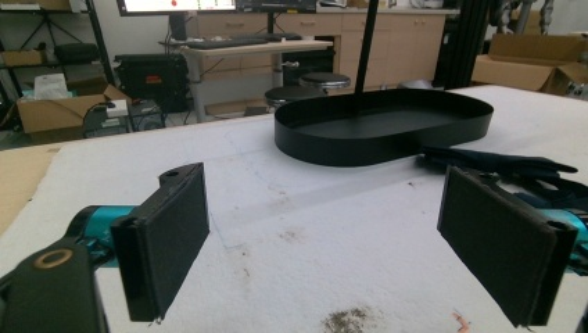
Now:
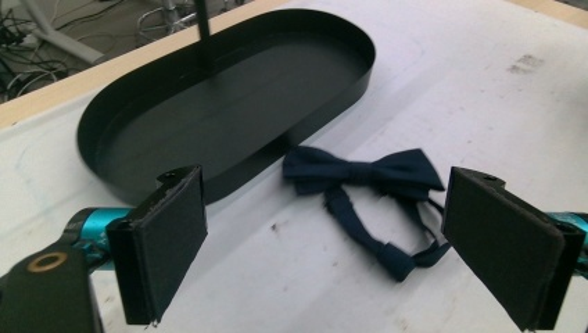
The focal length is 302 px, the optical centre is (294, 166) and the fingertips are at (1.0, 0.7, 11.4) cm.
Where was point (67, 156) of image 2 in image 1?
[257, 135]
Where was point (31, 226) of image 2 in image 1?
[232, 157]
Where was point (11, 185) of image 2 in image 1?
[221, 142]
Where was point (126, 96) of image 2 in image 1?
[299, 114]
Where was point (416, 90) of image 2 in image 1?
[534, 141]
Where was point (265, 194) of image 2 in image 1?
[402, 168]
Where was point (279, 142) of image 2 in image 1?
[408, 143]
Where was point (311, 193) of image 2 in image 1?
[442, 173]
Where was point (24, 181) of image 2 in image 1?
[229, 141]
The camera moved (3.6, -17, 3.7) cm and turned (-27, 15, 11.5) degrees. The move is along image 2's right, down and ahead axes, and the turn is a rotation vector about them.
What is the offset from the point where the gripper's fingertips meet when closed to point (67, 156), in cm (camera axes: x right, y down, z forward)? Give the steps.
Same point in image 1: (257, 135)
Lens distortion: small
Corrected for the turn = (257, 135) rotated by (27, -15, -11.5) degrees = (131, -18)
Parallax in y = -18 − 156 = -174 px
Pixels from centre = -18 − 166 = -184 px
Depth = (focal length × move down − pixels from centre × move ahead) / parallax = (302 × (-17) − (-184) × 3.7) / (-174) = (-5134 − (-680.8)) / (-174) = -4453.2 / (-174) = 25.6 cm
Right of the camera ≈ -19.5 cm
Down from the camera ≈ -0.9 cm
Offset = (right, down, depth) − fingertips = (-19.5, -0.9, 25.6) − (1.0, 0.7, 11.4) = (-20.5, -1.6, 14.2) cm
Between the fingers? no
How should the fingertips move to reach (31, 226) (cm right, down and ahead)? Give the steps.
Same point in image 1: (232, 157)
Lens distortion: small
Corrected for the turn = (232, 157) rotated by (27, -15, -11.5) degrees = (109, 18)
Parallax in y = 18 − 226 = -208 px
Pixels from centre = 18 − 166 = -148 px
Depth = (focal length × move down − pixels from centre × move ahead) / parallax = (302 × (-17) − (-148) × 3.7) / (-208) = (-5134 − (-547.6)) / (-208) = -4586.4 / (-208) = 22.0 cm
Right of the camera ≈ -19.4 cm
Down from the camera ≈ 4.4 cm
Offset = (right, down, depth) − fingertips = (-19.4, 4.4, 22.0) − (1.0, 0.7, 11.4) = (-20.4, 3.7, 10.6) cm
Between the fingers? no
